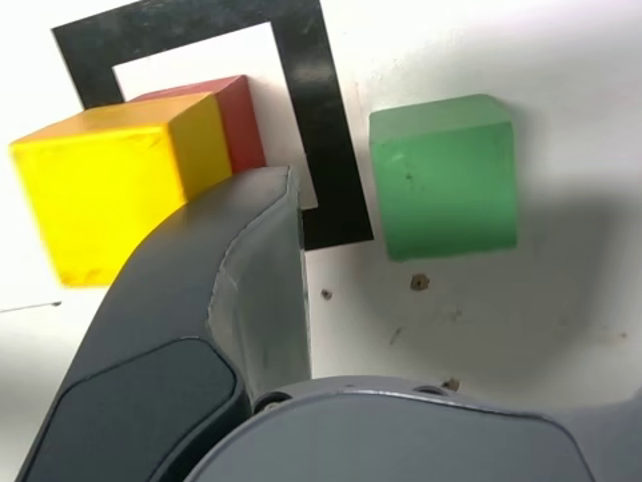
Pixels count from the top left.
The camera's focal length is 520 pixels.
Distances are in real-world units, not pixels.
How far does the spot at pixel (539, 148) sit from the spot at pixel (46, 371)?
Answer:
approx. 0.247 m
Say the depth of the spot at pixel (507, 147).
Answer:
approx. 0.146 m
Q: distance between the spot at pixel (319, 86) and the spot at pixel (116, 38)?
Answer:
approx. 0.075 m
